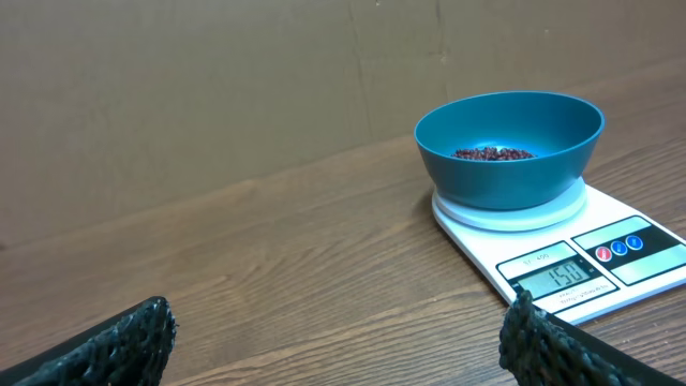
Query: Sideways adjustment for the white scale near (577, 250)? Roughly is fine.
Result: 19 cm right.
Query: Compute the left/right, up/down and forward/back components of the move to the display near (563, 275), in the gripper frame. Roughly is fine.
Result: 17 cm right, 10 cm down, 14 cm forward.
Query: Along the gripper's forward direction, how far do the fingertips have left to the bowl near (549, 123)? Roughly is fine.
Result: 30 cm.
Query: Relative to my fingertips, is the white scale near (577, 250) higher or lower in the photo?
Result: Higher.
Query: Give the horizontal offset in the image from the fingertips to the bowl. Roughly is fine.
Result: 22 cm right.
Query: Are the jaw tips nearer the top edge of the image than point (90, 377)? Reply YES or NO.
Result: YES.
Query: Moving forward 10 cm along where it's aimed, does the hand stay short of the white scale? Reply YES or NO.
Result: YES.
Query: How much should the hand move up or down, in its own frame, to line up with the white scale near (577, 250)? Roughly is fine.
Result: 10 cm down.
